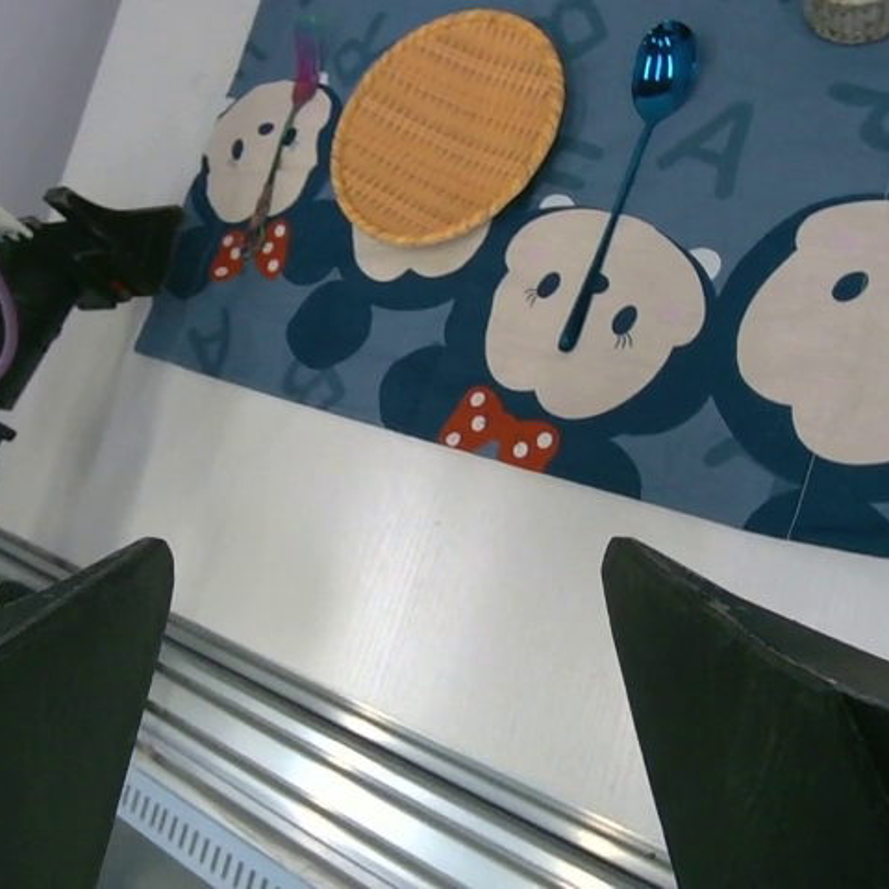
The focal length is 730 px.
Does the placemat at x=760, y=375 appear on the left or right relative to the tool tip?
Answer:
right
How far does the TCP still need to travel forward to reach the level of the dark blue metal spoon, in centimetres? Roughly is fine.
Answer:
37
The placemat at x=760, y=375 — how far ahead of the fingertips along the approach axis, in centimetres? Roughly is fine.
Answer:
20
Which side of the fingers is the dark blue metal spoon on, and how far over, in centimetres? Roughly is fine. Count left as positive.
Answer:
-16
